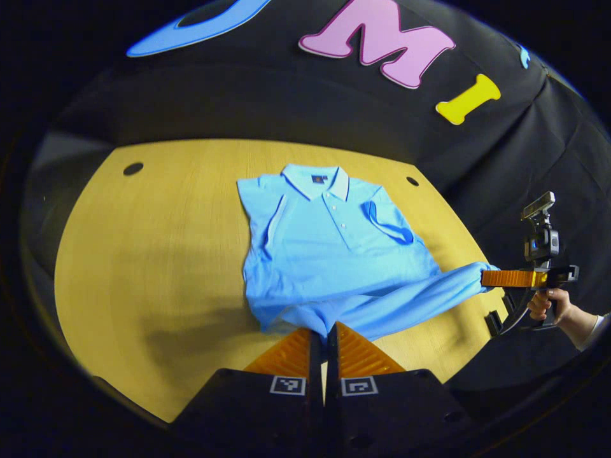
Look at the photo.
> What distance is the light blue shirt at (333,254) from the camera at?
About 336 millimetres.
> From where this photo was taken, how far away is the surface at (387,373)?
Around 62 millimetres.
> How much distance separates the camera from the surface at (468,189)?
Depth: 721 millimetres.
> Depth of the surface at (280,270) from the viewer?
288 millimetres, roughly.
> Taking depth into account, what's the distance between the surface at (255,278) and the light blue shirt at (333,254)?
approx 135 millimetres
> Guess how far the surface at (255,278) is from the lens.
It's about 269 millimetres away.
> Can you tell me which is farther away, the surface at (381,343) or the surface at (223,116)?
Farther: the surface at (223,116)
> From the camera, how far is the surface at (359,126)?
Its depth is about 522 millimetres.
